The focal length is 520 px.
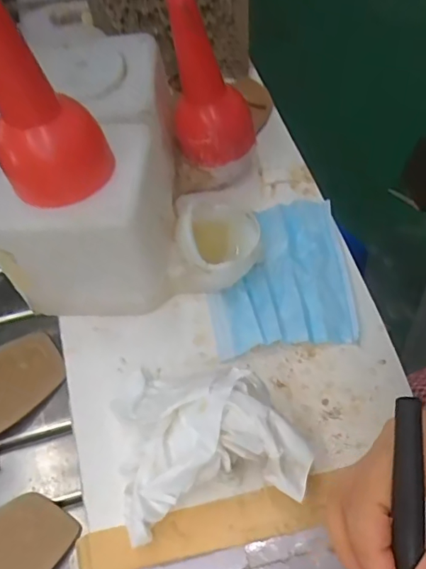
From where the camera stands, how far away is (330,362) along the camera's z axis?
0.402m

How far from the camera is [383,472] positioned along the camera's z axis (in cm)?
21.8

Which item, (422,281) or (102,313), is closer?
(102,313)

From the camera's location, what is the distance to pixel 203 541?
0.337 metres

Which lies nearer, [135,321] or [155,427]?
[155,427]

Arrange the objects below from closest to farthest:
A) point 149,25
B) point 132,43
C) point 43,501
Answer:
point 43,501 → point 132,43 → point 149,25

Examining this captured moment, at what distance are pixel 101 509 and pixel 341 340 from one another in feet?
0.719

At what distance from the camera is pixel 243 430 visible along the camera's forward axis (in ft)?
1.078

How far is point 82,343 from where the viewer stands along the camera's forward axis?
0.449 meters

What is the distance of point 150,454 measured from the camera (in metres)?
0.347

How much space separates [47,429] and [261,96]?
1.283ft

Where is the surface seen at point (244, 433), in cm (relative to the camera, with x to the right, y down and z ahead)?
(2.1, 9.7, 32.8)

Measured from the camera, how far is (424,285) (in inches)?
47.95

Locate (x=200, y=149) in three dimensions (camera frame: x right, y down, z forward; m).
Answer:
(-0.009, -0.114, 0.479)

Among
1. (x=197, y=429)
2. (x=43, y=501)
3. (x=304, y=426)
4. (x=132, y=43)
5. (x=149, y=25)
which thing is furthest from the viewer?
(x=149, y=25)

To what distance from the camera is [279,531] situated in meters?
0.332

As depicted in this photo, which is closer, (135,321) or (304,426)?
(304,426)

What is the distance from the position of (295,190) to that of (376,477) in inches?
13.44

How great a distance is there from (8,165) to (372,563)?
32.4 centimetres

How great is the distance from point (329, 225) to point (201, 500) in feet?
0.862

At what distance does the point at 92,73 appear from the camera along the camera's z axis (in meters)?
0.455

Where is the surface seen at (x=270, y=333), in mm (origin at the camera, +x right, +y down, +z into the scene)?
(46, 41, 411)

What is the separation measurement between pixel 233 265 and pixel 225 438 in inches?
5.98
